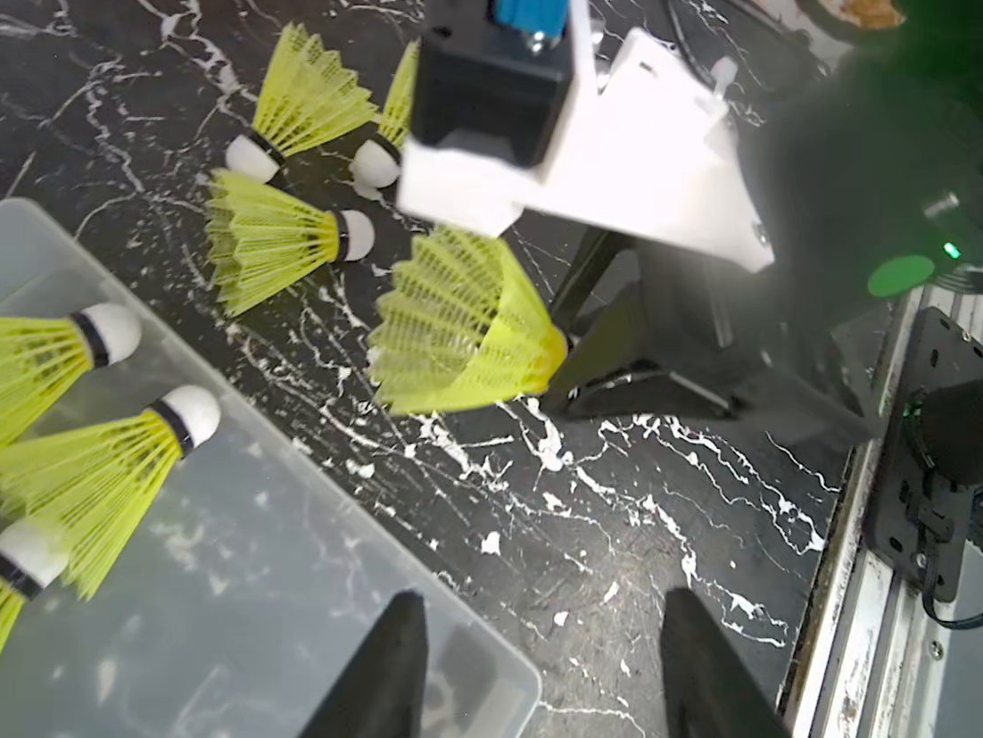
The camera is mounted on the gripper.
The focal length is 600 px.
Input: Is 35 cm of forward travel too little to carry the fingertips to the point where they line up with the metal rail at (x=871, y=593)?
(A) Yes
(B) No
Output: B
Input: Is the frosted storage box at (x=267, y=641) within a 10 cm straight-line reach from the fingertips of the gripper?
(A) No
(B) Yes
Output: A
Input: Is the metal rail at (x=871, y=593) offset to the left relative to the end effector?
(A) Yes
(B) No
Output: B
